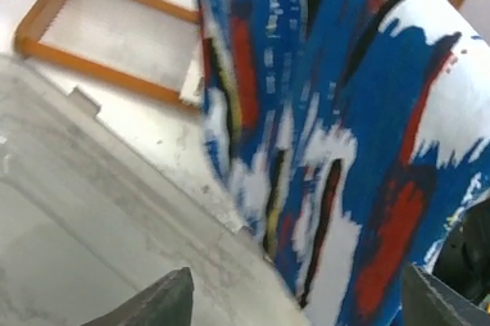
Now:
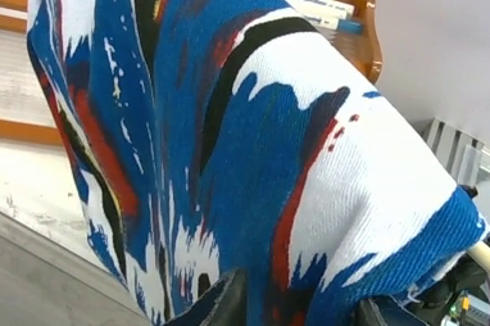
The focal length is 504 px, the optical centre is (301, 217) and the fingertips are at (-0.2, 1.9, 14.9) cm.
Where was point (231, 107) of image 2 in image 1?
[377, 41]
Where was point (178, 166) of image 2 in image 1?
[325, 81]
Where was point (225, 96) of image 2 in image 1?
[372, 33]
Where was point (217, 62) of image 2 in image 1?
[370, 9]
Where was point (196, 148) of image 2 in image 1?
[343, 68]
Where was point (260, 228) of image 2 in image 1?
[394, 124]
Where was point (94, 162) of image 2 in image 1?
[230, 81]
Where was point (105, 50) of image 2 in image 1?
out of view
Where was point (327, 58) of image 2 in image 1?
[448, 11]
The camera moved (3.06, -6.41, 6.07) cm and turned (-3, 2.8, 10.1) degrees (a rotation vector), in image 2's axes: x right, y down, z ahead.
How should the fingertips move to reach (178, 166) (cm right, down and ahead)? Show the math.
In image 1: (325, 81)
Lens distortion: small
Without the rotation = (325, 81) rotated by (3, -2.8, -10.1) degrees = (274, 52)
Shift in y = 52 - 166 = -114 px
Pixels from centre = 52 - 217 = -165 px
Depth = (focal length * move down - pixels from centre * move ahead) / shift = (504 * (-6.41) - (-165) * 6.07) / (-114) = (-3230.64 - (-1001.55)) / (-114) = -2229.09 / (-114) = 19.6 cm
Right of the camera = (x - centre x) * depth / focal length = (178 - 301) * 19.6 / 504 = -4.8 cm
Down from the camera = (y - centre y) * depth / focal length = (166 - 217) * 19.6 / 504 = -2.0 cm
From the fingertips = (right, down, depth) - fingertips = (-4.8, -2.0, 19.6) - (-0.2, 1.9, 14.9) = (-4.6, -3.9, 4.7) cm
Would closing now pinch that exact spot? no
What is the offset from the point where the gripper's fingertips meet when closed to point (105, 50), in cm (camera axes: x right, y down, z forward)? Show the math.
In image 1: out of view, so can't triangulate
Depth ≈ 22.0 cm
Right of the camera = (x - centre x) * depth / focal length = (105 - 301) * 22.0 / 504 = -8.6 cm
Down from the camera = (y - centre y) * depth / focal length = (50 - 217) * 22.0 / 504 = -7.3 cm
From the fingertips = (right, down, depth) - fingertips = (-8.6, -7.3, 22.0) - (-0.2, 1.9, 14.9) = (-8.4, -9.2, 7.1) cm
Would closing now pinch that exact spot? no
